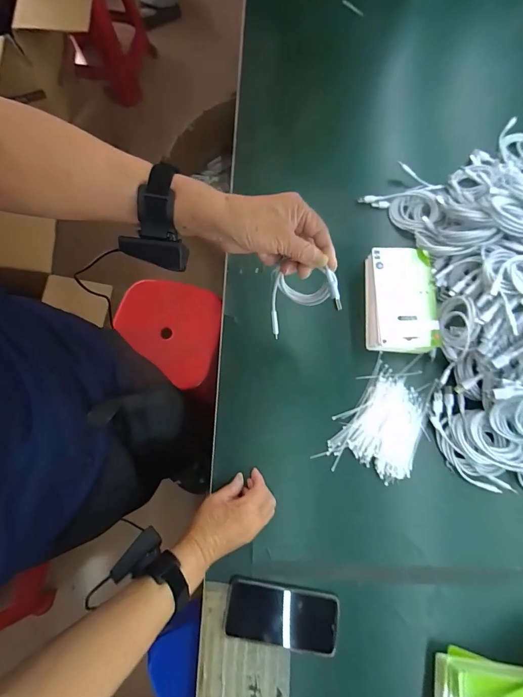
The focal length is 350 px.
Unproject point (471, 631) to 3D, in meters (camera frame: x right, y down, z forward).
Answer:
(0.305, 0.412, 0.508)

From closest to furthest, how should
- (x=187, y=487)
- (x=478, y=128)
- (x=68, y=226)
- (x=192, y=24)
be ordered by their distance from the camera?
(x=478, y=128)
(x=68, y=226)
(x=187, y=487)
(x=192, y=24)

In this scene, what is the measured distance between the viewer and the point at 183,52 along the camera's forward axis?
1951 millimetres

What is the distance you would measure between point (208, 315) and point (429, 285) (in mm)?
559

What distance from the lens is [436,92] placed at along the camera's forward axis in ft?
2.87

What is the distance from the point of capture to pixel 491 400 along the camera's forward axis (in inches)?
20.69

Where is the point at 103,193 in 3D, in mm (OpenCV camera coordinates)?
(-154, -151, 341)

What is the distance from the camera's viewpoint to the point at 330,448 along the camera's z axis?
578 mm

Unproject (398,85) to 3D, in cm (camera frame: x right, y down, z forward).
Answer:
(35.3, -67.6, 89.7)

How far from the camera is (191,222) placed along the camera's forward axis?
36.3 cm

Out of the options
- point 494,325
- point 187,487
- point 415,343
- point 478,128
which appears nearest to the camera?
point 494,325

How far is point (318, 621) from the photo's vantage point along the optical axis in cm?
50.6

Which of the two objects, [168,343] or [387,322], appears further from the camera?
[168,343]

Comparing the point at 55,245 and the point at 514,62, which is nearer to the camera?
the point at 514,62

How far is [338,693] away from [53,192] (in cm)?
80.3

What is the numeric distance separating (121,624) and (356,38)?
3.926ft

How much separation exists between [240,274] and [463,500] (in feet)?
1.74

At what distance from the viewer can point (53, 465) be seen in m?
0.33

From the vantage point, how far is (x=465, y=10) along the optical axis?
797 mm

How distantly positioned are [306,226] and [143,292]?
2.276ft

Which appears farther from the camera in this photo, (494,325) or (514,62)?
(514,62)

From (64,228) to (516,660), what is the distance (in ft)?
4.65

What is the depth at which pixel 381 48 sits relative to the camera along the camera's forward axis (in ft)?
2.76
